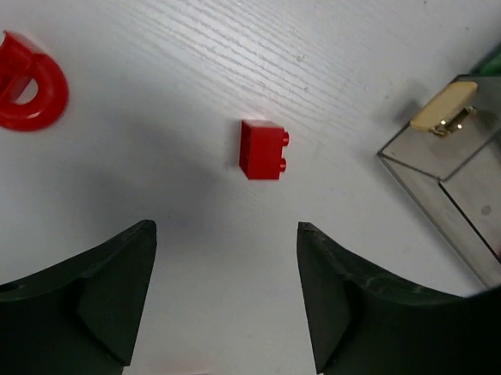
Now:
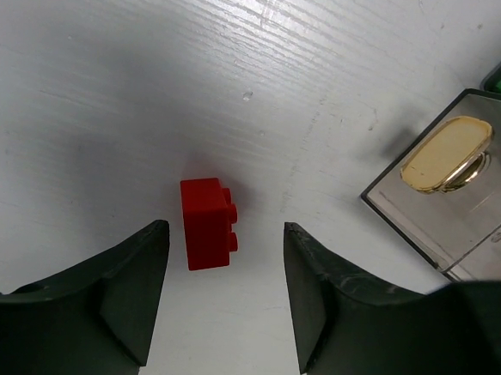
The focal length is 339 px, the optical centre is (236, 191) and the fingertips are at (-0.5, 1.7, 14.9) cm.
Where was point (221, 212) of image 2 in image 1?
[276, 139]
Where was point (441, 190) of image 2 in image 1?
[440, 129]
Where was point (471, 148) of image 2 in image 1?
[461, 99]
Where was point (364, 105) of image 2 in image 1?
[382, 77]
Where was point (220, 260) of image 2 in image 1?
[271, 176]
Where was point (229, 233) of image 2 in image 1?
[279, 156]
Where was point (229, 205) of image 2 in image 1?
[282, 133]
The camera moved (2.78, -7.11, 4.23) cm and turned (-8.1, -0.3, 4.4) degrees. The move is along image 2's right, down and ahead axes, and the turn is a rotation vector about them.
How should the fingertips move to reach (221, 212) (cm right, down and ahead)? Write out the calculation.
In image 1: (276, 139)
Lens distortion: small
Corrected for the turn = (276, 139) rotated by (8.1, 0.3, -4.4) degrees = (273, 85)
Parallax in y = 85 - 212 = -127 px
Pixels from centre = 85 - 191 = -106 px
Depth = (focal length * move down - pixels from centre * move ahead) / parallax = (339 * (-7.11) - (-106) * 4.23) / (-127) = (-2410.29 - (-448.38)) / (-127) = -1961.91 / (-127) = 15.4 cm
Right of the camera = (x - centre x) * depth / focal length = (221 - 236) * 15.4 / 339 = -0.7 cm
Down from the camera = (y - centre y) * depth / focal length = (212 - 191) * 15.4 / 339 = 1.0 cm
Offset = (right, down, depth) - fingertips = (-0.7, 1.0, 15.4) - (-0.5, 1.7, 14.9) = (-0.2, -0.7, 0.5) cm
Would closing now pinch that exact spot? maybe
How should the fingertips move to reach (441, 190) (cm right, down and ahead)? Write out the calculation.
In image 1: (440, 129)
Lens distortion: small
Corrected for the turn = (440, 129) rotated by (8.1, 0.3, -4.4) degrees = (443, 61)
Parallax in y = 61 - 190 = -129 px
Pixels from centre = 61 - 191 = -130 px
Depth = (focal length * move down - pixels from centre * move ahead) / parallax = (339 * (-7.11) - (-130) * 4.23) / (-129) = (-2410.29 - (-549.9)) / (-129) = -1860.39 / (-129) = 14.4 cm
Right of the camera = (x - centre x) * depth / focal length = (441 - 236) * 14.4 / 339 = 8.7 cm
Down from the camera = (y - centre y) * depth / focal length = (190 - 191) * 14.4 / 339 = 0.0 cm
Offset = (right, down, depth) - fingertips = (8.7, 0.0, 14.4) - (-0.5, 1.7, 14.9) = (9.2, -1.7, -0.5) cm
Would closing now pinch that exact spot? no
